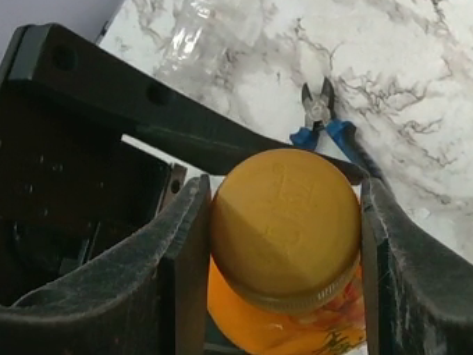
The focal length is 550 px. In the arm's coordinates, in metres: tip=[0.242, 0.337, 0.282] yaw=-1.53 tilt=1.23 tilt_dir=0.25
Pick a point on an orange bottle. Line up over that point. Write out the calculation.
Orange bottle: at (285, 300)
Where the gripper would land: (294, 191)
Gap right in the picture ≈ 0.008 m
Gap up in the picture ≈ -0.028 m
Picture right, in the arm's axes = (cos(yaw), sin(yaw)) = (cos(-1.53), sin(-1.53)) = (0.041, -0.999)
Picture up, in the arm's axes = (-sin(yaw), cos(yaw)) = (0.999, 0.041)
Move = gap right * picture right + gap up * picture up = 0.008 * (0.041, -0.999) + (-0.028) * (0.999, 0.041) = (-0.028, -0.009) m
New position = tip + move = (0.242, 0.337) + (-0.028, -0.009) = (0.214, 0.328) m
Length of the move = sqrt((-0.028)^2 + (-0.009)^2) = 0.029 m
Already lined up (within 0.02 m)? 0.029 >= 0.02, so no
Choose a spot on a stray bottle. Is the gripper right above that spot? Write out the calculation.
Stray bottle: at (220, 14)
Where the gripper would land: (294, 191)
Gap right in the picture ≈ -0.261 m
Gap up in the picture ≈ 0.244 m
Picture right, in the arm's axes = (cos(yaw), sin(yaw)) = (cos(-1.53), sin(-1.53)) = (0.041, -0.999)
Picture up, in the arm's axes = (-sin(yaw), cos(yaw)) = (0.999, 0.041)
Move = gap right * picture right + gap up * picture up = -0.261 * (0.041, -0.999) + 0.244 * (0.999, 0.041) = (0.233, 0.271) m
New position = tip + move = (0.242, 0.337) + (0.233, 0.271) = (0.475, 0.608) m
Length of the move = sqrt(0.233^2 + 0.271^2) = 0.357 m
Lined up (within 0.02 m)? 0.357 >= 0.02, so no
